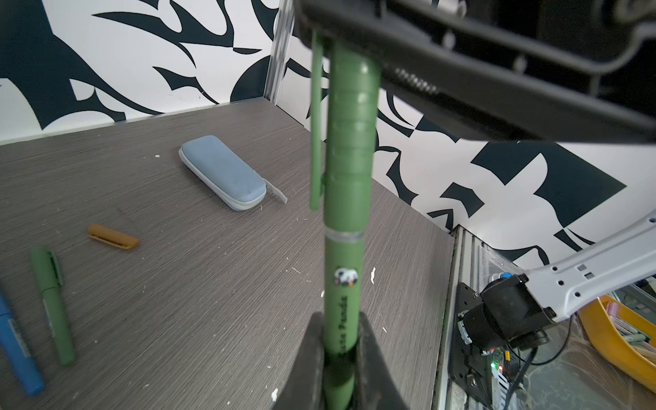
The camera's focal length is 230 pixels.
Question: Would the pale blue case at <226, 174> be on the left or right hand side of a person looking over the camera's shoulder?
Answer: left

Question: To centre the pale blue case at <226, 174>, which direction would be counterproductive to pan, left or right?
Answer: right

